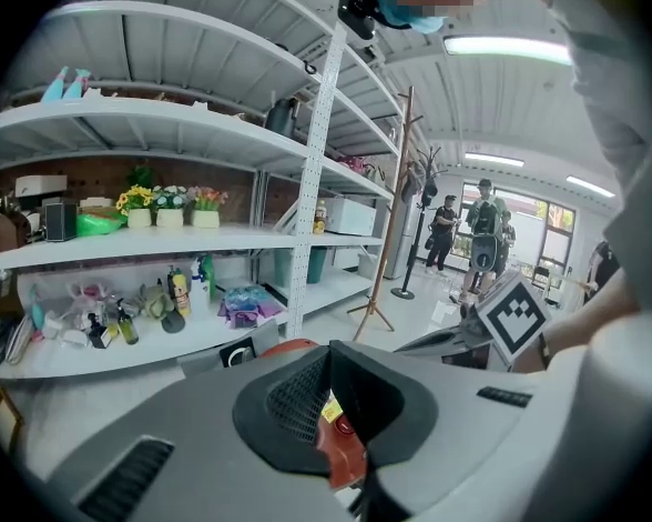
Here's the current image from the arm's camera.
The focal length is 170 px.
- nearer the camera, point (264, 144) or point (457, 182): point (264, 144)
- point (285, 126) distance from lens: 61.0 cm
- depth at point (187, 274): 94.8 cm
- point (204, 214) camera depth: 66.3 cm
- point (462, 243) distance from lens: 410.6 cm
- point (427, 184) observed depth: 150.0 cm
